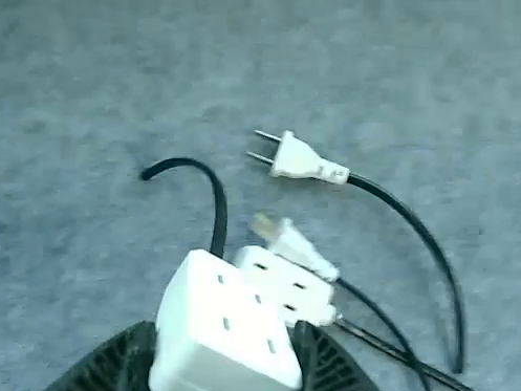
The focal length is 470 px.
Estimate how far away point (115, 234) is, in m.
0.250
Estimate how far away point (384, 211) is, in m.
0.259
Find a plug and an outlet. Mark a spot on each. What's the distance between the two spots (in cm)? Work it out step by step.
Plug: pixel (295, 159), depth ≈ 25.1 cm
Outlet: pixel (300, 296), depth ≈ 23.0 cm
Gap in the image plane ≈ 7.0 cm
Depth gap = 25.1 - 23.0 = 2.1 cm
Straight-line distance = sqrt(gap in the image plane^2 + depth gap^2) = sqrt(7.0^2 + 2.1^2) = 7.3 cm
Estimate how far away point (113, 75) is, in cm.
26.0
